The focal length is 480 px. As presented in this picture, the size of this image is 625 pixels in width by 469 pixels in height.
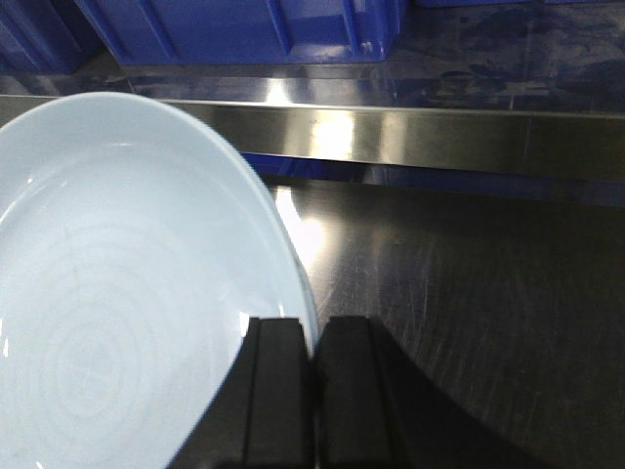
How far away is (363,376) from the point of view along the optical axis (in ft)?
0.291

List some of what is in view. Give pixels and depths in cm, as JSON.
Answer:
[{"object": "steel rail", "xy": [391, 137], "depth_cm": 37.7}, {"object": "top plate", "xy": [127, 274], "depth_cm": 17.5}]

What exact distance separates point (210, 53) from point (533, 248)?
1.123 feet

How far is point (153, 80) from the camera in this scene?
1.704 ft

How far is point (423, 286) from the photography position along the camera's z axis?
1.312 feet

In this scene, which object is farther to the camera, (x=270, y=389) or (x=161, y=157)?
(x=161, y=157)

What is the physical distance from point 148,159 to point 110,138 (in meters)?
0.015

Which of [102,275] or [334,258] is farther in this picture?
[334,258]

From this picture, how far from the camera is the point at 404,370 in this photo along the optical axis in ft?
0.290

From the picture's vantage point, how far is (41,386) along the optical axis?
0.559 ft

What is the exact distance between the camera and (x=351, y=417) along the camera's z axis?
0.079m

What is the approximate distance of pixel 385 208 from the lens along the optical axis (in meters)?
0.472

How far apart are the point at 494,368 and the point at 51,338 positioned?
0.284m

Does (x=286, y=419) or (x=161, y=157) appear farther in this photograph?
(x=161, y=157)

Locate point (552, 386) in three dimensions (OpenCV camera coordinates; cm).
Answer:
(15.8, 11.0, 32.0)

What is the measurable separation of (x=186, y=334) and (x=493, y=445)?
0.119 m

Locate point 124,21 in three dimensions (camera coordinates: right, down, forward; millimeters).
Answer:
(-180, -190, 468)

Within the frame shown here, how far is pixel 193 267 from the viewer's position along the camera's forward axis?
0.560 feet
